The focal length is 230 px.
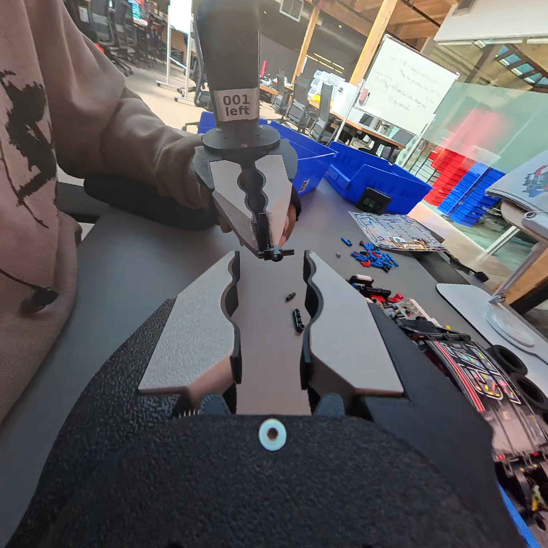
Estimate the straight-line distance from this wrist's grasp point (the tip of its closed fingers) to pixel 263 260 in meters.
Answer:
0.175

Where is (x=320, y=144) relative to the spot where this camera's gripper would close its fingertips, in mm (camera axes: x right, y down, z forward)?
(127, -334, 468)

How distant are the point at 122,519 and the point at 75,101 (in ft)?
1.185

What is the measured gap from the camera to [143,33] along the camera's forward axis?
4217mm

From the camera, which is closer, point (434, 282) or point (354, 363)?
point (354, 363)

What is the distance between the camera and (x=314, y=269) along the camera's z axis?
0.375 feet

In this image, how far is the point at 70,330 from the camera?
0.590 ft

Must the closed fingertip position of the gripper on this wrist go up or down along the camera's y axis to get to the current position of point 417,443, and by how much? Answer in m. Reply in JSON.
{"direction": "down", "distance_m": 0.052}

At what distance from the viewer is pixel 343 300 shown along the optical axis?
93 mm

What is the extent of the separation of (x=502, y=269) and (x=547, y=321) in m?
0.964

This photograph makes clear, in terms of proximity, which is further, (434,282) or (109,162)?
(434,282)

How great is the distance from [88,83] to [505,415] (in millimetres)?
507

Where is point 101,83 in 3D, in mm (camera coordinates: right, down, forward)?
(-203, -224, 271)

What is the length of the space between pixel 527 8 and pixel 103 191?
5825mm

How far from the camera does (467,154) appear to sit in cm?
394.0

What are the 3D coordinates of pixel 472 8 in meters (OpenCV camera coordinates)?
(3.258, -4.358, 3.773)

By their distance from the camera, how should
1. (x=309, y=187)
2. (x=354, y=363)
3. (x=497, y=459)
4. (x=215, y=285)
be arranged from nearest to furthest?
(x=354, y=363), (x=215, y=285), (x=497, y=459), (x=309, y=187)

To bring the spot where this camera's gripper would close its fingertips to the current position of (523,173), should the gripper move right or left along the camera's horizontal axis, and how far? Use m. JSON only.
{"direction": "right", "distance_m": 0.427}

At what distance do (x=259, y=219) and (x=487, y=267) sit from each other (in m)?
3.781

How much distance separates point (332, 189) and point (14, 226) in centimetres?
69.0

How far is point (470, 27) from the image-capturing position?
3.780 meters

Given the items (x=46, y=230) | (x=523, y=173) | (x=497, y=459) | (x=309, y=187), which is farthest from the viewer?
(x=309, y=187)

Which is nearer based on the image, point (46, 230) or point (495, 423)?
point (495, 423)

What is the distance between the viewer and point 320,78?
14.423ft

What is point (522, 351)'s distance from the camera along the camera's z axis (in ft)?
1.191

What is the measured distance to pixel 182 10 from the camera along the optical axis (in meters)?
3.197

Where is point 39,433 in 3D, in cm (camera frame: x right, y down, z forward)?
(-13.7, 9.3, 13.4)
